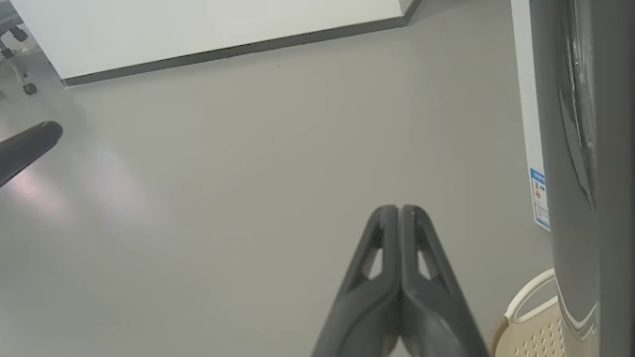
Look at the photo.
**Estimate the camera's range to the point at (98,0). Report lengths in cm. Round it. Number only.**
214

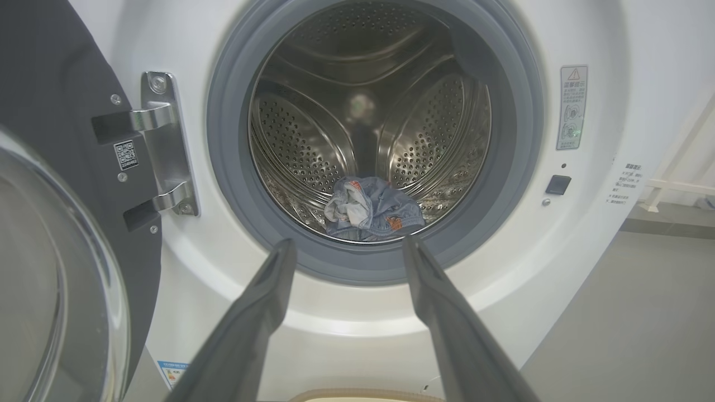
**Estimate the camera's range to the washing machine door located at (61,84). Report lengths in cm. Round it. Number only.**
15

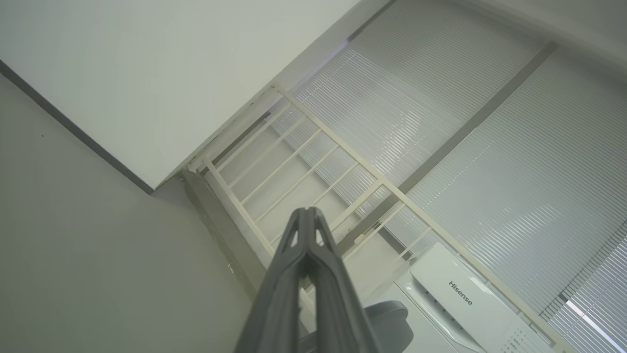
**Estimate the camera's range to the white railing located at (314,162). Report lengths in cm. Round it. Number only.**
159

